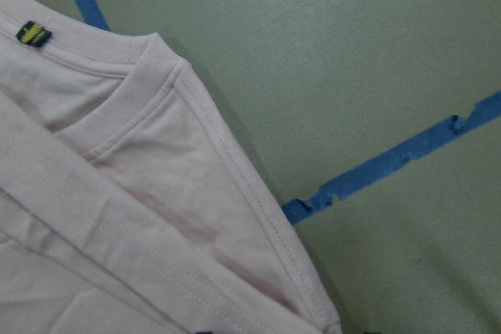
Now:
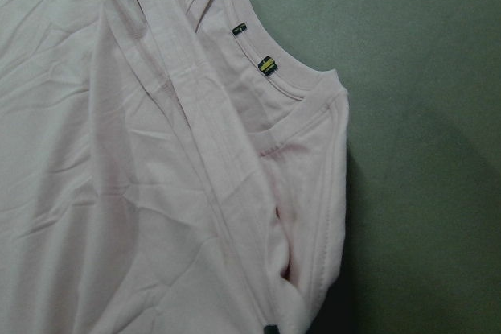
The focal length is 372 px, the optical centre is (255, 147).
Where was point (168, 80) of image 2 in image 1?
out of view
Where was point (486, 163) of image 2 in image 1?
out of view
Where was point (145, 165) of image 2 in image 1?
out of view
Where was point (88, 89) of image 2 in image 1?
out of view
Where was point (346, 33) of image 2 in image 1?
out of view
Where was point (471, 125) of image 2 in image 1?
out of view
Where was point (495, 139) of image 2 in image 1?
out of view
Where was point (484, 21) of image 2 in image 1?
out of view
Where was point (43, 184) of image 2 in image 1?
out of view
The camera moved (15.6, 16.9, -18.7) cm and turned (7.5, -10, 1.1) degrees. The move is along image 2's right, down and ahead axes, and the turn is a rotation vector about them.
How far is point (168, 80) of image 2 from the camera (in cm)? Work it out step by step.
In image 1: out of view, so can't triangulate
Depth by eye ≈ 30.6 cm
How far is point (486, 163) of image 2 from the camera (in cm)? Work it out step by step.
In image 1: out of view, so can't triangulate
Depth by eye ≈ 23.0 cm
